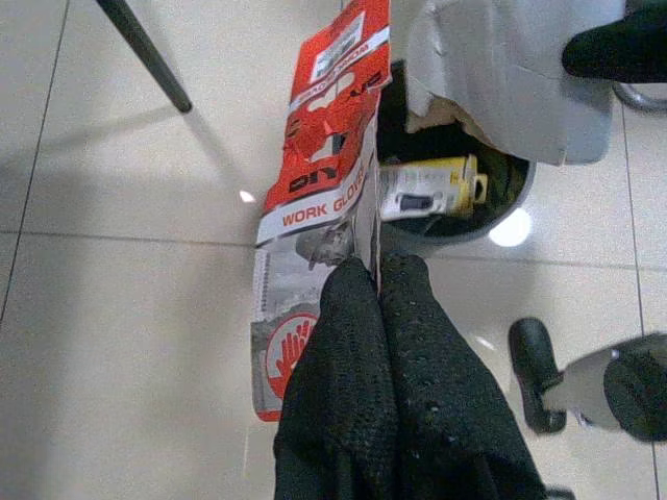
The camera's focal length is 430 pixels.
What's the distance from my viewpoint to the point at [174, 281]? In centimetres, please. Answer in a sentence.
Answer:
It's 72.7cm away.
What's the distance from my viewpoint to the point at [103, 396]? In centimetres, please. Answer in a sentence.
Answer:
It's 69.8cm away.
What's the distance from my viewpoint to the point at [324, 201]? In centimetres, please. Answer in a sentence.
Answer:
It's 13.7cm away.
